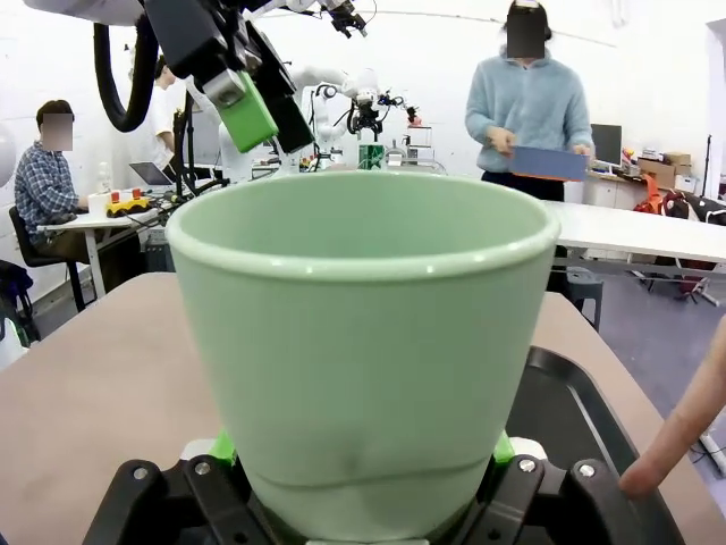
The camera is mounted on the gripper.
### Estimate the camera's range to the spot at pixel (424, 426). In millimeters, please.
68 millimeters

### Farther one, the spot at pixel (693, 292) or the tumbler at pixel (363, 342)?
the spot at pixel (693, 292)

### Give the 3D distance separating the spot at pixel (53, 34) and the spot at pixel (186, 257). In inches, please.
140.6 inches

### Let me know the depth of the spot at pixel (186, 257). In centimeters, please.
6.2 centimeters

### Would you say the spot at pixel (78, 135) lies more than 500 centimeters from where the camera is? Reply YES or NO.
NO

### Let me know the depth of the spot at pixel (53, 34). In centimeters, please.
202.5 centimeters

